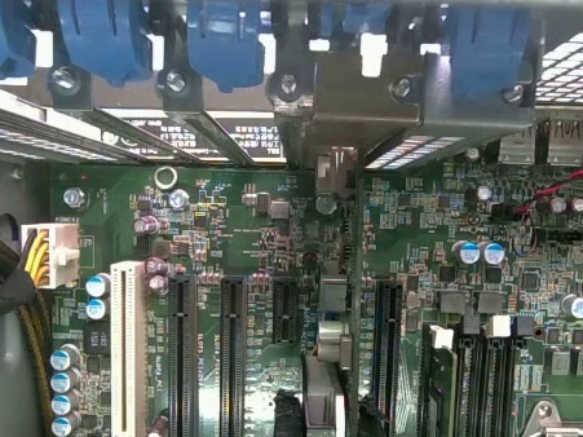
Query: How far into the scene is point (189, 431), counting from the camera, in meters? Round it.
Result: I'd say 0.20 m.
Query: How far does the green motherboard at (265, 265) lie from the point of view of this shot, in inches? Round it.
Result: Around 8 in.
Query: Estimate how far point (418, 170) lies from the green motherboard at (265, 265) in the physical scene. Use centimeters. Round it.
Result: Just about 7 cm.
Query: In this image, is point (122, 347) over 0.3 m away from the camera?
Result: no
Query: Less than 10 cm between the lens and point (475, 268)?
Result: no
